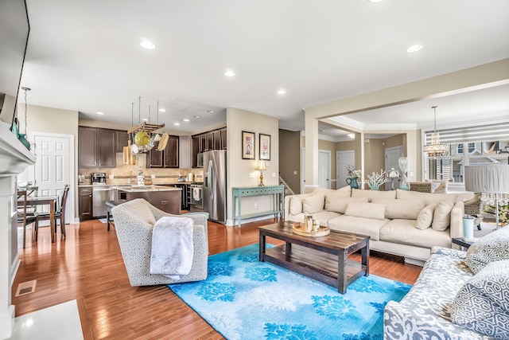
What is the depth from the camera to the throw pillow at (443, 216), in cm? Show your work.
Edges: (445, 200), (439, 231)
Actual size across the line of sight ≈ 38.0 cm
Apparent size = √((445 - 439)² + (231 - 200)²) = 32 px
Focal length ≈ 240 px
Depth = focal length · actual size / apparent size = 240 · 38.0 / 32 = 285.0 cm
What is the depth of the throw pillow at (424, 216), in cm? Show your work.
Edges: (430, 203), (423, 229)
Actual size across the line of sight ≈ 34.6 cm
Apparent size = √((430 - 423)² + (229 - 203)²) = 27 px
Depth = focal length · actual size / apparent size = 240 · 34.6 / 27 = 307.6 cm
